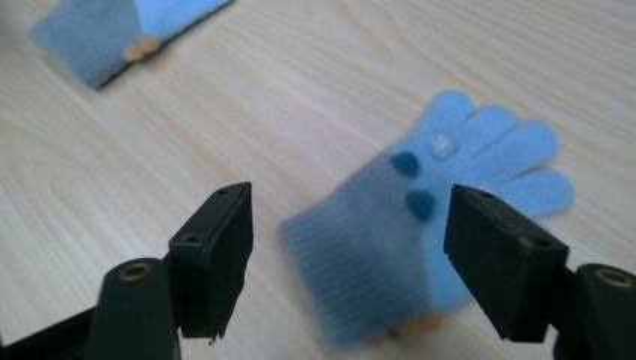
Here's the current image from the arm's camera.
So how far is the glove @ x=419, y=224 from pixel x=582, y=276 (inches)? That's roughly 2.9 inches.
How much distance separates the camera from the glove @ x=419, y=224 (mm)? Maybe 134 millimeters.
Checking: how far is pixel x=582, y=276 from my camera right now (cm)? I'd say 6.1 centimeters.
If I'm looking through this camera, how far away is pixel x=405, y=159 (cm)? Somewhere near 14.6 centimeters.
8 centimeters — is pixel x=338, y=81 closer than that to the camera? No.
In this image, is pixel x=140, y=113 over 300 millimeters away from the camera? No.
